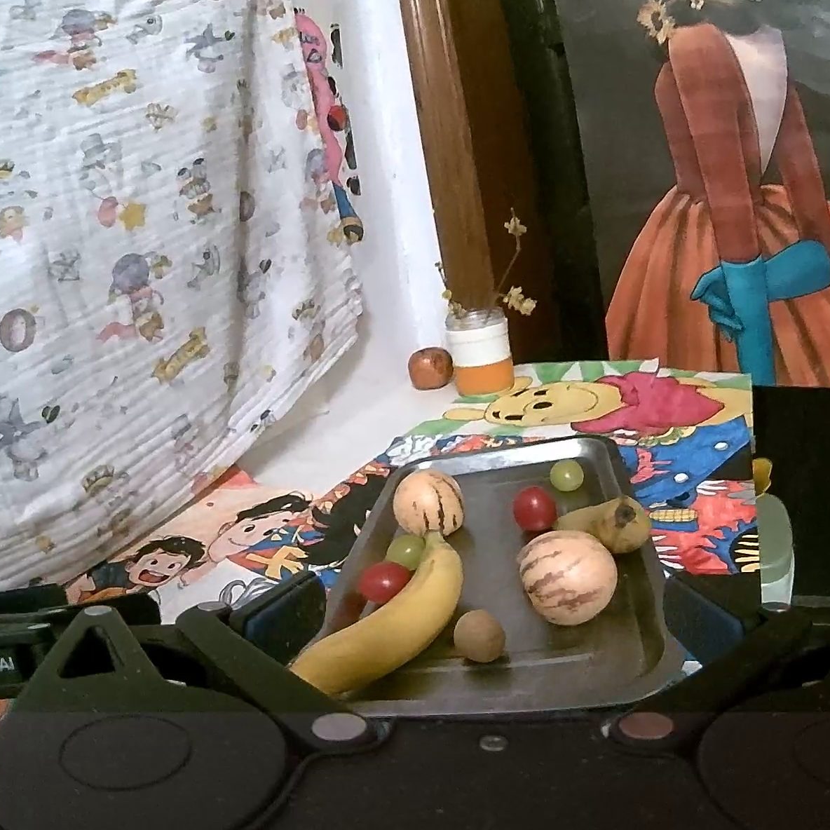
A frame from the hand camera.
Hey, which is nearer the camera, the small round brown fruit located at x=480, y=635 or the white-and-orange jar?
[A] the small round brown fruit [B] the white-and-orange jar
A
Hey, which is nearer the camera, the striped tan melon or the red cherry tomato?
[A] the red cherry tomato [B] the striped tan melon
B
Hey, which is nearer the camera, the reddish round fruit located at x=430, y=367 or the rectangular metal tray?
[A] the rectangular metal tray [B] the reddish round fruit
A
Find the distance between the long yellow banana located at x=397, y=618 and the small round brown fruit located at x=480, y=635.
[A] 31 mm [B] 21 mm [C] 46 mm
C
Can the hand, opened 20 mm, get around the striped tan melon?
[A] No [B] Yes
A
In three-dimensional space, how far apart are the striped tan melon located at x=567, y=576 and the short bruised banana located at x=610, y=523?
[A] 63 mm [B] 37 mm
B
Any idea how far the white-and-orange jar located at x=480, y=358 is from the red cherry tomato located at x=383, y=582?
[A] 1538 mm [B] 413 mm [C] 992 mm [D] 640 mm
B
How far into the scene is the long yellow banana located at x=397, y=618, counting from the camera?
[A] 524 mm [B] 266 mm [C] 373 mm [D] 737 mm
B
